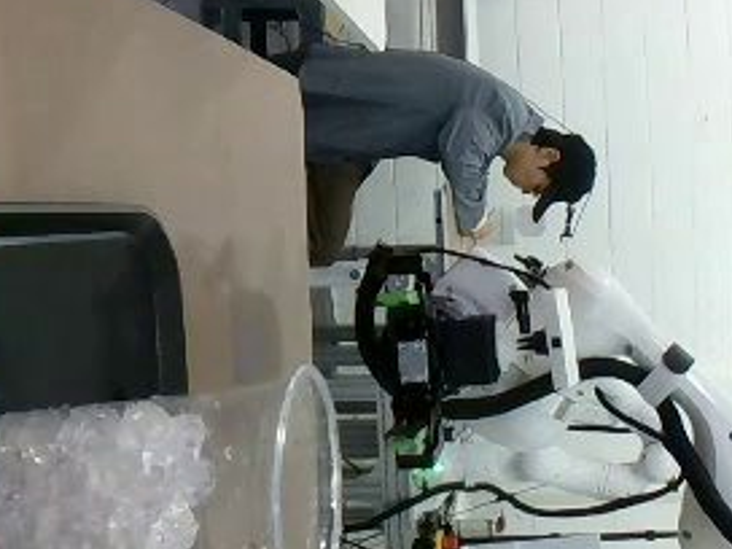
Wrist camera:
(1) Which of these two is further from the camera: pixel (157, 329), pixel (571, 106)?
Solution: Pixel (571, 106)
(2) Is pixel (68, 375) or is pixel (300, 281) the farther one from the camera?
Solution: Pixel (300, 281)
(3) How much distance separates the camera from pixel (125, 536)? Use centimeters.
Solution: ~31.5 cm
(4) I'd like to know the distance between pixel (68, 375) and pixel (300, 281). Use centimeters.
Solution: ~45.8 cm
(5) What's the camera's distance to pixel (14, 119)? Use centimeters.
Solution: ~42.2 cm
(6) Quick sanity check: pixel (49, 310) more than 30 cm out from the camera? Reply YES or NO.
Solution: YES
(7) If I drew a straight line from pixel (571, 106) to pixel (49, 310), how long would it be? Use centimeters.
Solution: ~396.0 cm
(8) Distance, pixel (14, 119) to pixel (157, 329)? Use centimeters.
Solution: ~18.4 cm
